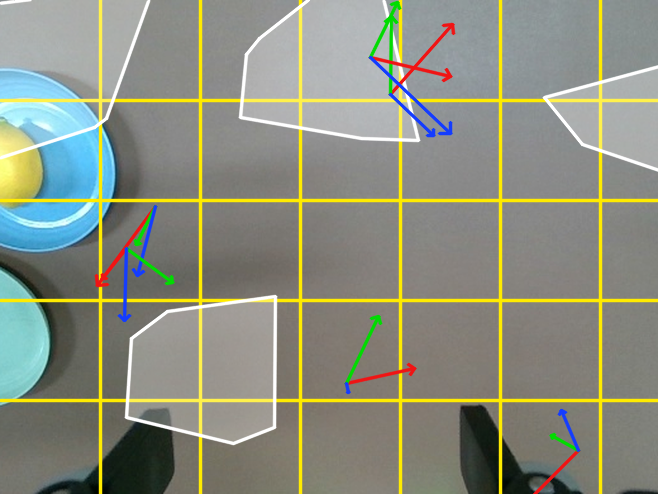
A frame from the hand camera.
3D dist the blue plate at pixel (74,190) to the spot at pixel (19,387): 26.0cm.
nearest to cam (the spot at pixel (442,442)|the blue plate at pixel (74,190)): The blue plate at pixel (74,190).
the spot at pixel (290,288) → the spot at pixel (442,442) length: 29.4cm.
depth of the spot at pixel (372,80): 52.8cm.
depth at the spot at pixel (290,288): 59.4cm.
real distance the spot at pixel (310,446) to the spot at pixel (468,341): 25.0cm.
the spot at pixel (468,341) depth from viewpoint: 61.0cm.
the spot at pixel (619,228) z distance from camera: 56.8cm.
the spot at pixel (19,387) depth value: 61.4cm.
